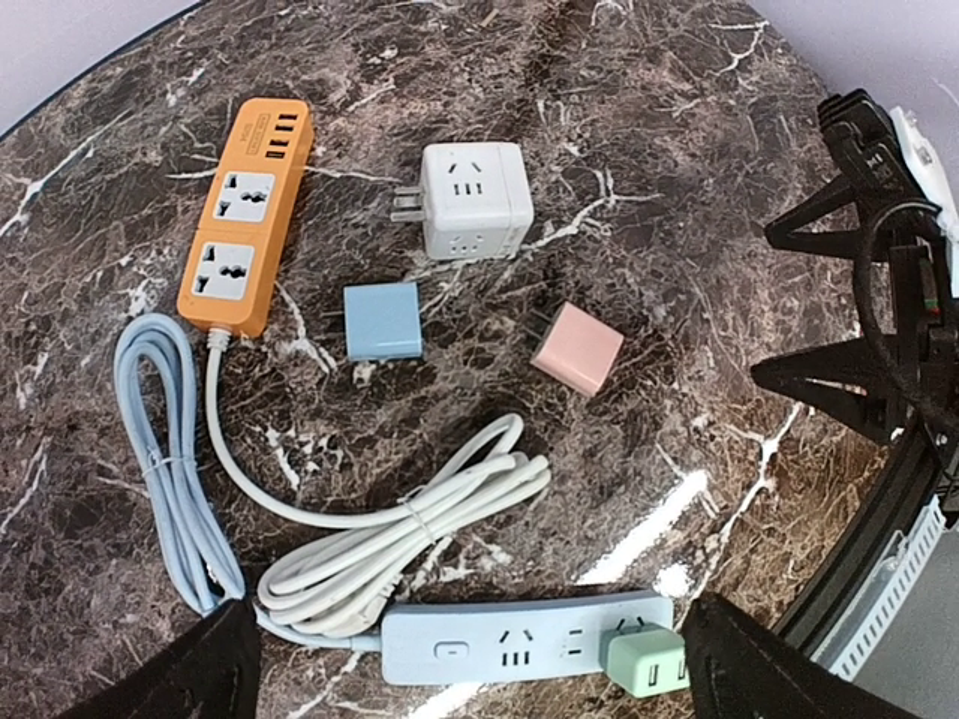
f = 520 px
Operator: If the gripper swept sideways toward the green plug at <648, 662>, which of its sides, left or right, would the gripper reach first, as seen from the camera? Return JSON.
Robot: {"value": "left"}
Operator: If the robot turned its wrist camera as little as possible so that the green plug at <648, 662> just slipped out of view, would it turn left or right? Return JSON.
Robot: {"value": "left"}
